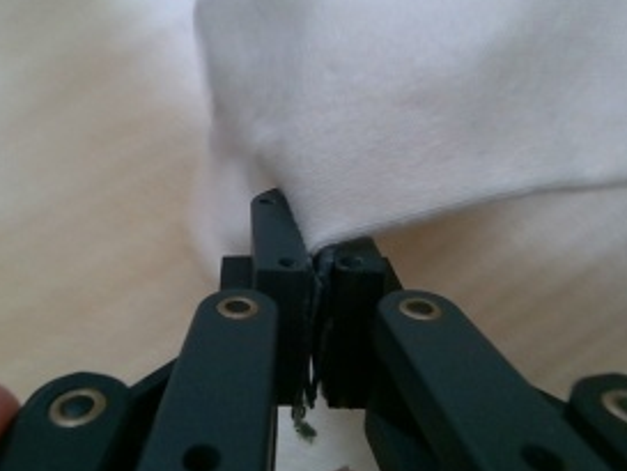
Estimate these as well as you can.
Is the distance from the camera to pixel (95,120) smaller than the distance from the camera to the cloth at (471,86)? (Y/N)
N
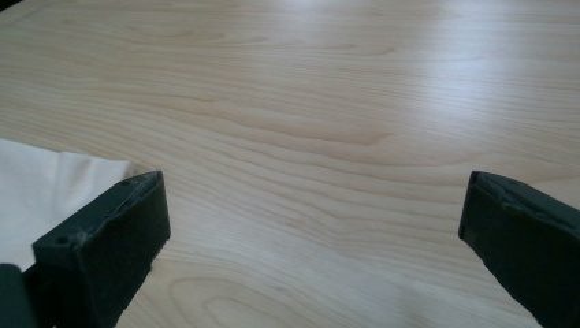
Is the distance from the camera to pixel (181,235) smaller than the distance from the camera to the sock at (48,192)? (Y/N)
Y
